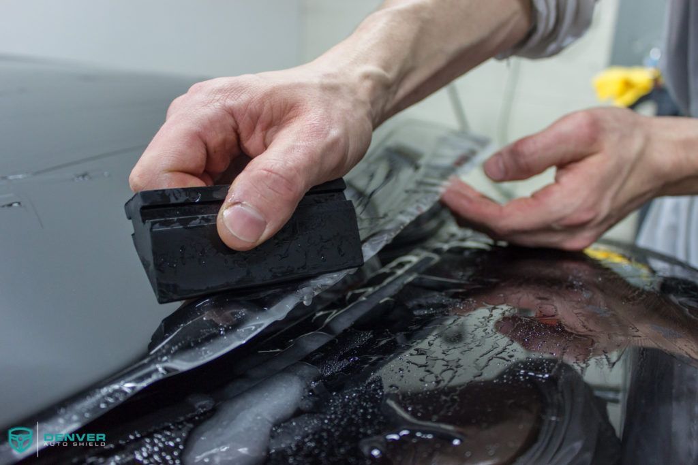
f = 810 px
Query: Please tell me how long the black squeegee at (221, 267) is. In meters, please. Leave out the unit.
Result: 0.112
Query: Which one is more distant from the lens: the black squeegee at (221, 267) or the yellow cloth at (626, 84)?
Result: yellow cloth
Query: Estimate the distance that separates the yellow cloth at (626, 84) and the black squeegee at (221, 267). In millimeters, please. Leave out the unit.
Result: 943
